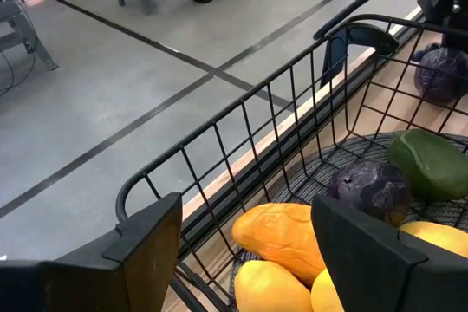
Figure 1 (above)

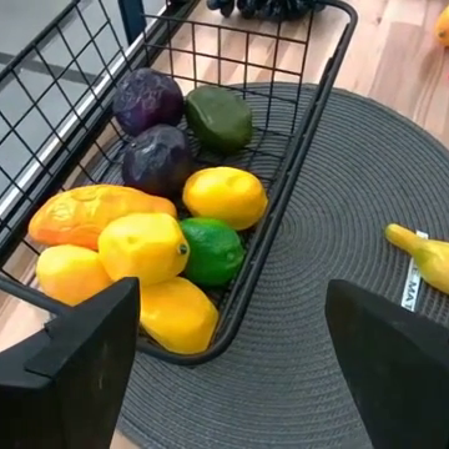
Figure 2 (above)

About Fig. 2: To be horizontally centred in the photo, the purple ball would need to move right.
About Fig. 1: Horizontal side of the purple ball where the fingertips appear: left
